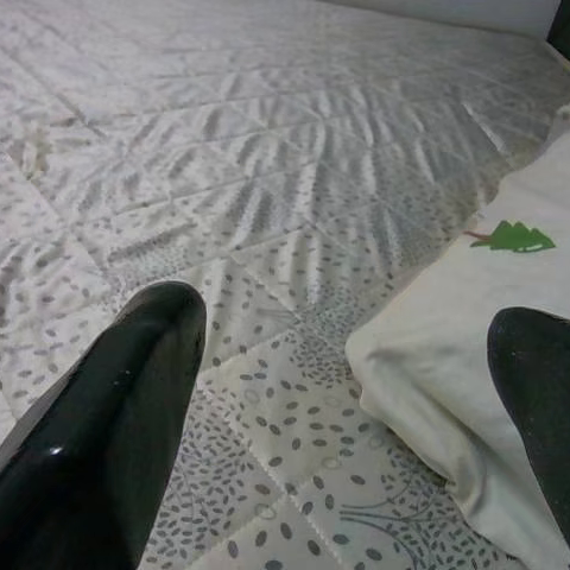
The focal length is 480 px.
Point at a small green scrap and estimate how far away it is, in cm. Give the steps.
Position in the image: (514, 238)
Opposite edges: (467, 233), (551, 239)
Apparent size = sqrt((551 - 467)^2 + (239 - 233)^2) = 84 px
Real size: about 5.2 cm
Distance from the camera = focal length * real size / apparent size = 480 * 5.2 / 84 = 29.7 cm
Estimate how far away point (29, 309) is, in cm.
34.8
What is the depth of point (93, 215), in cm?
43.7
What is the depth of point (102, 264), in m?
0.393
